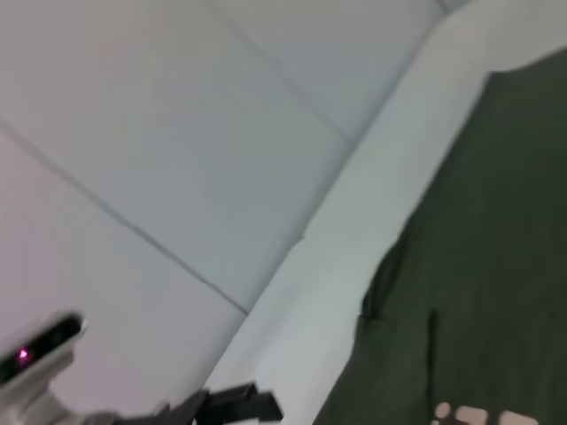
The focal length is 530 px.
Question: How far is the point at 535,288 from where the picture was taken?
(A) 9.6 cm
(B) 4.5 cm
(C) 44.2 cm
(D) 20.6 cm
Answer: C

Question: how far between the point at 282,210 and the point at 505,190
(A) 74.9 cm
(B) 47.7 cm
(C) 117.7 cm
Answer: B

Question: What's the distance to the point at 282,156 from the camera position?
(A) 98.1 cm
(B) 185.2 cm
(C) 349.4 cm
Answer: A

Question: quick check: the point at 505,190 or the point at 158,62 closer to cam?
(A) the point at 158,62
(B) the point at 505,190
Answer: B

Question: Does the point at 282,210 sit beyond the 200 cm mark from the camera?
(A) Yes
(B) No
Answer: B

